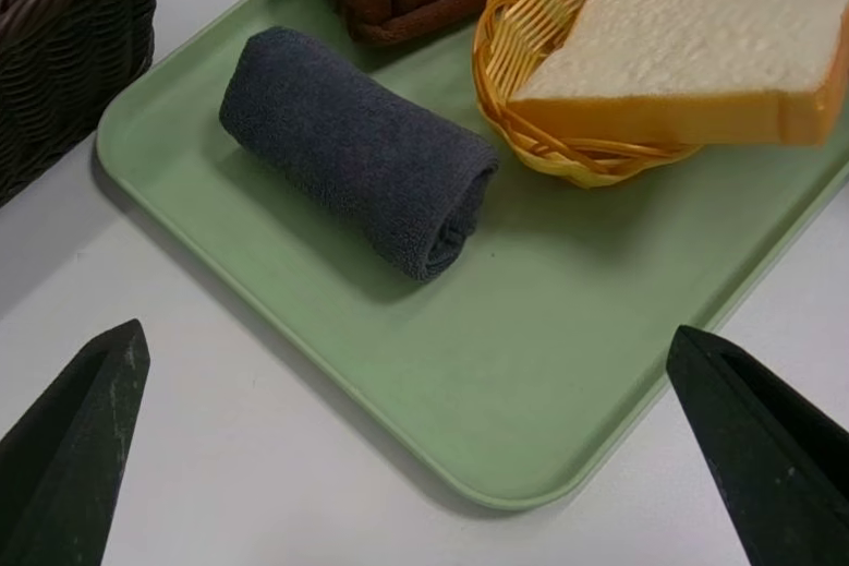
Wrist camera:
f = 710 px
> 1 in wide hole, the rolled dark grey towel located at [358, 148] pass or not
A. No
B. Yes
A
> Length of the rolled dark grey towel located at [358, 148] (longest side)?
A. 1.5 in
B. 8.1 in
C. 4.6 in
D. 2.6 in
C
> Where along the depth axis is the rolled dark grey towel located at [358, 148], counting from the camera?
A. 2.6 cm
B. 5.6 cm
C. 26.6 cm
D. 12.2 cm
C
